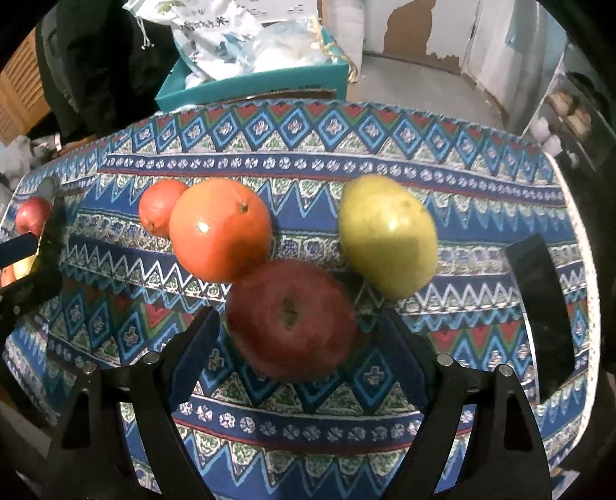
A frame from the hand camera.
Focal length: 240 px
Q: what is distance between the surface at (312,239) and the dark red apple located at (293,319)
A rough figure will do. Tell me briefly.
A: It comes to 9 centimeters.
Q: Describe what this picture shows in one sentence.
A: A black two-fingered gripper reaches toward a dark red fruit on a blue patterned cloth, with orange and yellow-green fruits and a black phone-like object nearby.
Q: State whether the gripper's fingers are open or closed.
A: The gripper's fingers are open.
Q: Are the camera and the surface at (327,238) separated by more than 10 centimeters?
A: Yep
